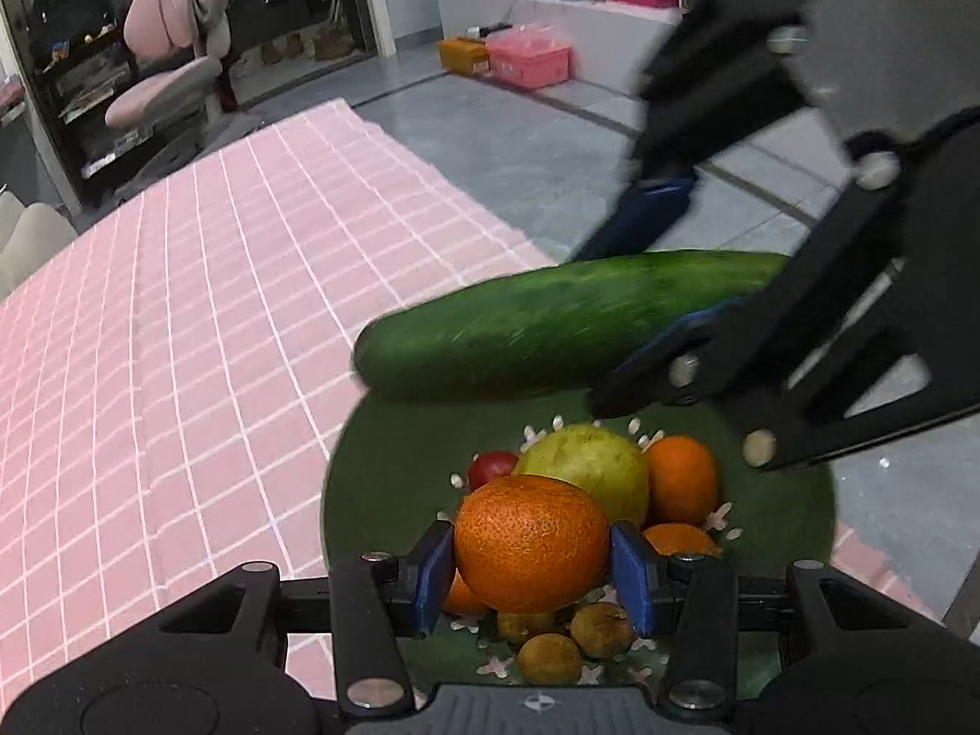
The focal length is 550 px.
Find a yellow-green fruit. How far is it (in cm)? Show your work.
Location: (595, 461)
Edge pixels: (538, 440), (649, 495)
Span in the image = √((649 - 538)² + (495 - 440)²) = 124 px
Physical span ≈ 5.1 cm
Depth = focal length × physical span / span in the image = 550 × 5.1 / 124 = 22.6 cm
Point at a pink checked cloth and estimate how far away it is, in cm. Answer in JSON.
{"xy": [168, 353], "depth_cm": 37.7}
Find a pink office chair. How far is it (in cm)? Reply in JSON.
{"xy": [159, 17], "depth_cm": 124.6}
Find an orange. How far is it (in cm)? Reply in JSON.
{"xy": [531, 543], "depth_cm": 13.4}
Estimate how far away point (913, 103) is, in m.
0.062
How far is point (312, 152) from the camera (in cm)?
59.4
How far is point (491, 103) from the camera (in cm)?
167.8
